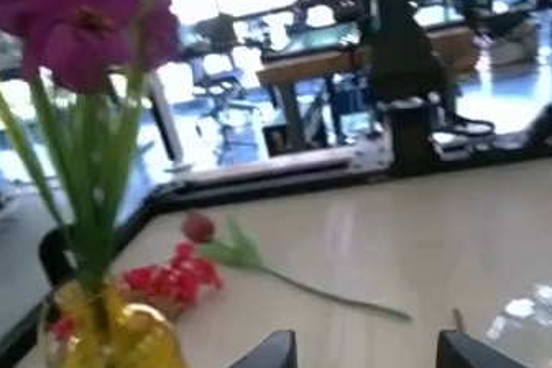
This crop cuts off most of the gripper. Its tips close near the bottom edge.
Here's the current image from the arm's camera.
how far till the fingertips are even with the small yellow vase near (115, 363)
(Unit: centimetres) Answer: 13.9
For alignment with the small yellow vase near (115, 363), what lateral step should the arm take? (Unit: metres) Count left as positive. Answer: +0.113
